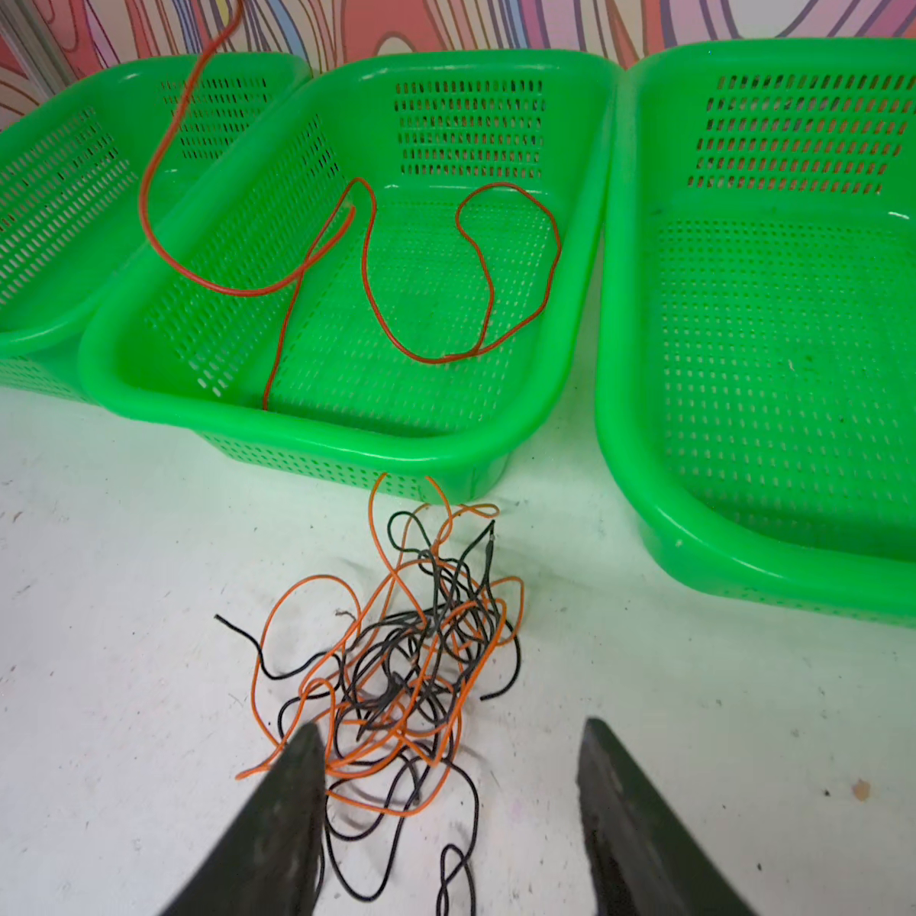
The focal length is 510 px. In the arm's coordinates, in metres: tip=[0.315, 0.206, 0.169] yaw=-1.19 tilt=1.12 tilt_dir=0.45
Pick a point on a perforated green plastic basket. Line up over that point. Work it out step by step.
Perforated green plastic basket: at (901, 335)
Going straight down, the gripper lands at: (489, 818)
Offset right in the image ≈ 0.272 m
Offset up in the image ≈ 0.228 m
Image right, in the arm's axes = (cos(yaw), sin(yaw)) = (cos(-1.19), sin(-1.19)) = (0.372, -0.928)
Image up, in the arm's axes = (-sin(yaw), cos(yaw)) = (0.928, 0.372)
Move = offset right * image right + offset up * image up = 0.272 * (0.372, -0.928) + 0.228 * (0.928, 0.372) = (0.313, -0.168) m
Goal = tip + move = (0.315, 0.206) + (0.313, -0.168) = (0.628, 0.038) m
Distance to move = sqrt(0.313^2 + (-0.168)^2) = 0.355 m
Lined up already (within 0.02 m)? 0.355 >= 0.02, so no
